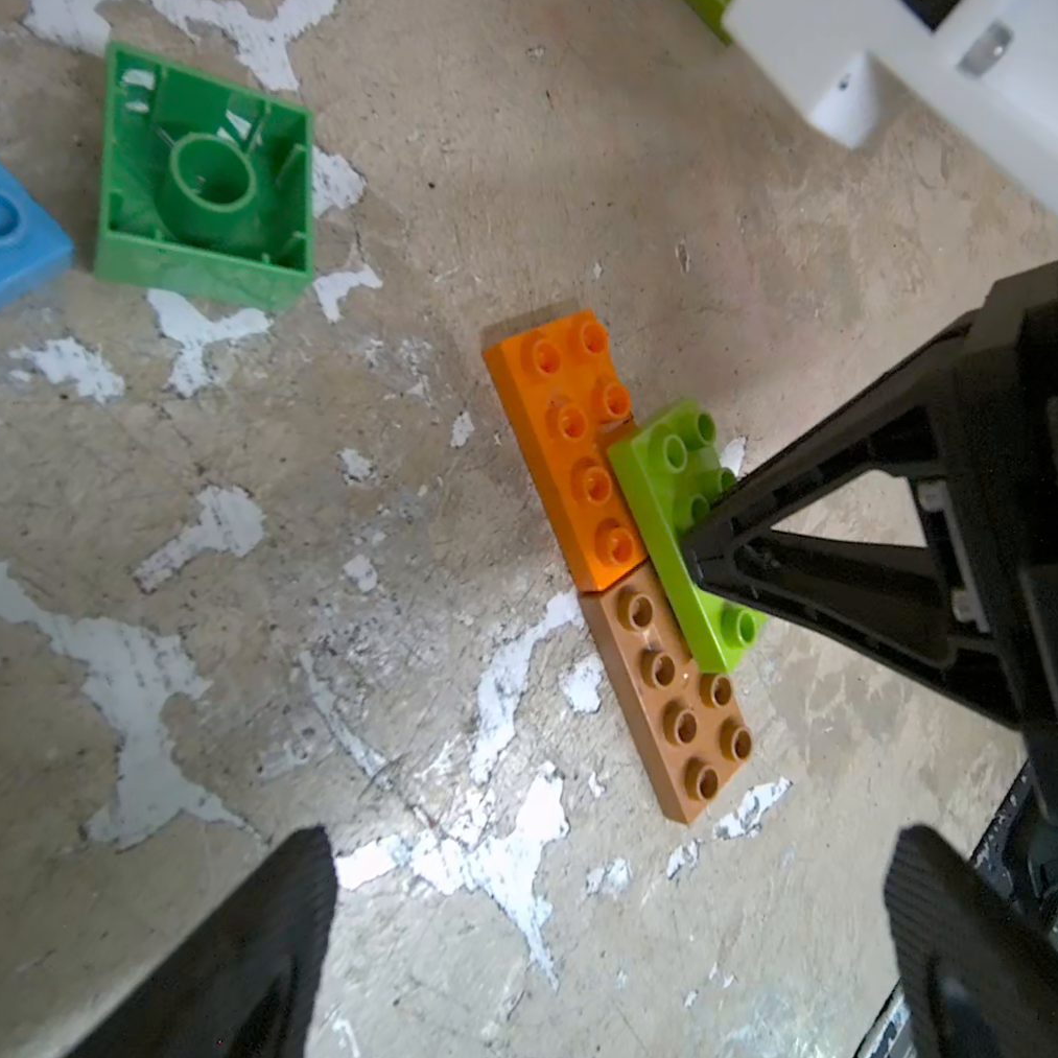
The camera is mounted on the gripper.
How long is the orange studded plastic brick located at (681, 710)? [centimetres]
Around 6.4 cm
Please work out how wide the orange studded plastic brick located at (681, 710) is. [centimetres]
Around 3.0 cm
